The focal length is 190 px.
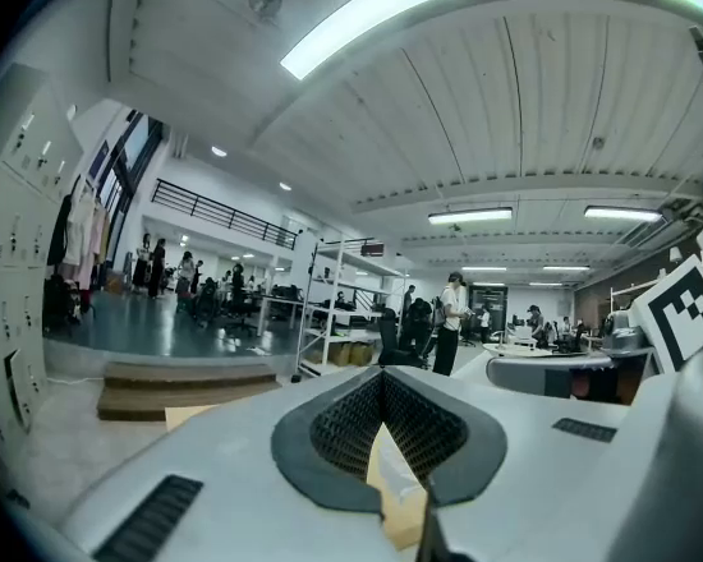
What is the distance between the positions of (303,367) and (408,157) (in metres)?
3.046

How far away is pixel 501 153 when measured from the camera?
1.384m

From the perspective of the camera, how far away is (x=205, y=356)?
6.184 ft

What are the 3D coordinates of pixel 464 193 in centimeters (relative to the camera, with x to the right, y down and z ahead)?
(139.0, -109.9, 201.9)

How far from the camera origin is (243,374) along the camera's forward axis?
1.924 meters

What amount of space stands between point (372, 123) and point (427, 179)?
1.043m

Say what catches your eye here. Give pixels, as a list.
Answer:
- tissue box (398, 489)

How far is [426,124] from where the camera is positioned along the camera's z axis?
4.514ft

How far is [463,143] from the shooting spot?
1452 mm

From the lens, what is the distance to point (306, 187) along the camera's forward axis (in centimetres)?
253.6

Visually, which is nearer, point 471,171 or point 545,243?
point 471,171

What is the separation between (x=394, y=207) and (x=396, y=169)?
2.222 ft

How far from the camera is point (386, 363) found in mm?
2450

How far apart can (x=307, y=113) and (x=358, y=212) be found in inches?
70.47

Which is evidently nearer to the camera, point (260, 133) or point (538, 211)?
point (260, 133)

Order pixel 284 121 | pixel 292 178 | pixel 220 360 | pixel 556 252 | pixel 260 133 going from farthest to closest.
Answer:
1. pixel 556 252
2. pixel 292 178
3. pixel 220 360
4. pixel 260 133
5. pixel 284 121

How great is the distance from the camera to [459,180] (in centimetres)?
200.8

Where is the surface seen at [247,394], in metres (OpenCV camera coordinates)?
(-1.087, 1.154, 1.754)
